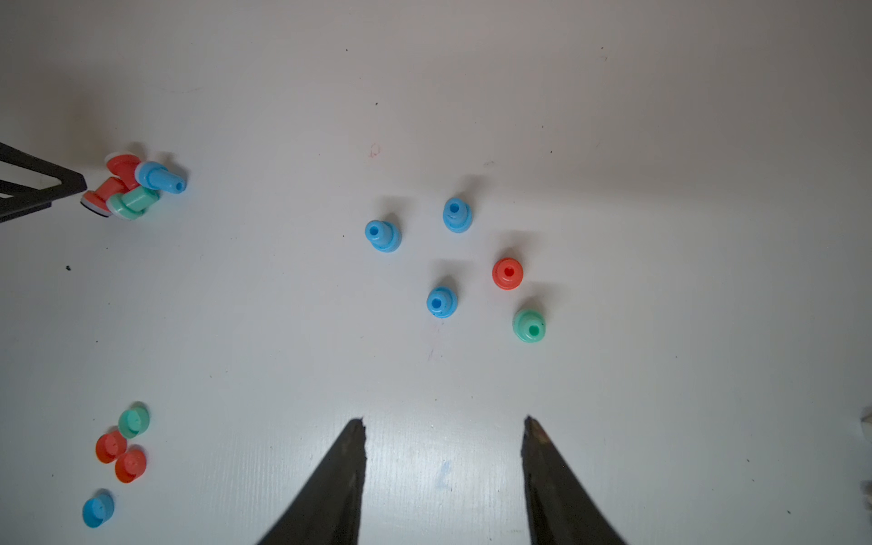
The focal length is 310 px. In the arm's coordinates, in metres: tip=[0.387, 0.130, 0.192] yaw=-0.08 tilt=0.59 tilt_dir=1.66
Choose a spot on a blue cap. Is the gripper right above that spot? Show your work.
Blue cap: at (440, 299)
Where the gripper would land: (467, 352)
Gap right in the picture ≈ -0.021 m
Gap up in the picture ≈ 0.043 m
Picture right, in the arm's axes = (cos(yaw), sin(yaw)) = (cos(-0.08), sin(-0.08)) = (0.997, -0.080)
Picture up, in the arm's axes = (-sin(yaw), cos(yaw)) = (0.080, 0.997)
Move = gap right * picture right + gap up * picture up = -0.021 * (0.997, -0.080) + 0.043 * (0.080, 0.997) = (-0.017, 0.045) m
Goal = tip + move = (0.387, 0.130) + (-0.017, 0.045) = (0.370, 0.175) m
Length of the move = sqrt((-0.017)^2 + 0.045^2) = 0.048 m
Lined up (within 0.02 m)? 0.048 >= 0.02, so no
